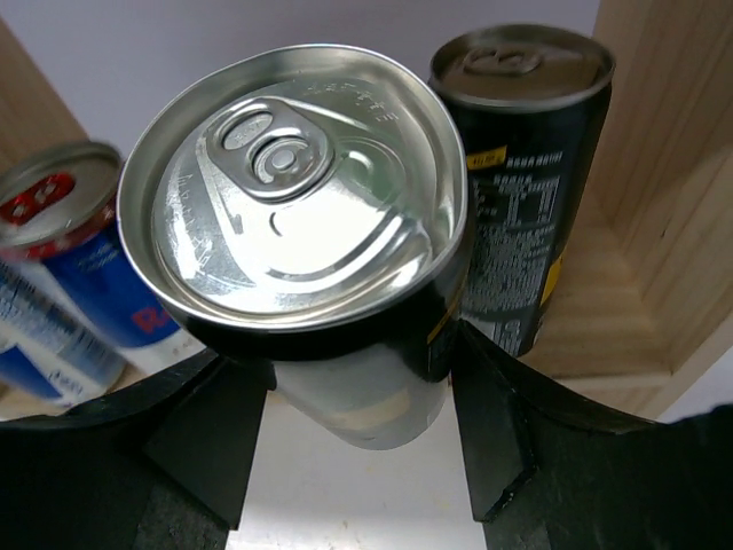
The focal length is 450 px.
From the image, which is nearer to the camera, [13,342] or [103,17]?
[13,342]

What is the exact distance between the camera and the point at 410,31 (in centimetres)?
38.8

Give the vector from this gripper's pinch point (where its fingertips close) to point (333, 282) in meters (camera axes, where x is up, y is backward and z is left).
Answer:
(0.017, 0.085, 0.001)

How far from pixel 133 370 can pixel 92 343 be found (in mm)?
32

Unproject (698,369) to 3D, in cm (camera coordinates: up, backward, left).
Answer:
(-4.7, -21.4, -15.5)

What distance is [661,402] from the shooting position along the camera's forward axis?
0.814 feet

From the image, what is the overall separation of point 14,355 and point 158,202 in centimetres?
19.0

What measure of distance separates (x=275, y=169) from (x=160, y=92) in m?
0.459

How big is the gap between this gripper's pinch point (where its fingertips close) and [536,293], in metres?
0.081

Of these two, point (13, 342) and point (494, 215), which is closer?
point (494, 215)

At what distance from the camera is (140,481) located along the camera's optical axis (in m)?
0.069

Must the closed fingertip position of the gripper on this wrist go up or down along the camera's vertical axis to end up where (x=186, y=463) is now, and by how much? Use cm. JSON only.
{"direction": "down", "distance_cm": 1.7}

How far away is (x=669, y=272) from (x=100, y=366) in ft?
0.974

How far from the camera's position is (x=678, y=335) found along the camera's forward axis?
21.3 centimetres

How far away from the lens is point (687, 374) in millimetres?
218

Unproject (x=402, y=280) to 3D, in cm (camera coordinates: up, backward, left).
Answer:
(-0.1, -6.3, -0.4)

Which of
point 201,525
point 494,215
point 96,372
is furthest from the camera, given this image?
point 96,372

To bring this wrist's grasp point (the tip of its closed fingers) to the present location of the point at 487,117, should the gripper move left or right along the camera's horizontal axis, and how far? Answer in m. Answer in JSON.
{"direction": "right", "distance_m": 0.038}

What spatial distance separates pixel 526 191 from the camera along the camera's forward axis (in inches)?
5.65

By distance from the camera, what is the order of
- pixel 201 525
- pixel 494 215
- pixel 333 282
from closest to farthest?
1. pixel 333 282
2. pixel 201 525
3. pixel 494 215

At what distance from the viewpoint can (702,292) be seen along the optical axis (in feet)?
0.631

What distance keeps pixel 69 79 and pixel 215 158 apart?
1.661ft

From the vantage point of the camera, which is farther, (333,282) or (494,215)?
(494,215)

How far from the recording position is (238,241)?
0.220 feet

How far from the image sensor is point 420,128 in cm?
7.2

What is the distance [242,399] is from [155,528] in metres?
0.042

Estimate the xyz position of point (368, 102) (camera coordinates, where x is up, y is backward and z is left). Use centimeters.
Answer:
(2.9, -7.5, 0.1)
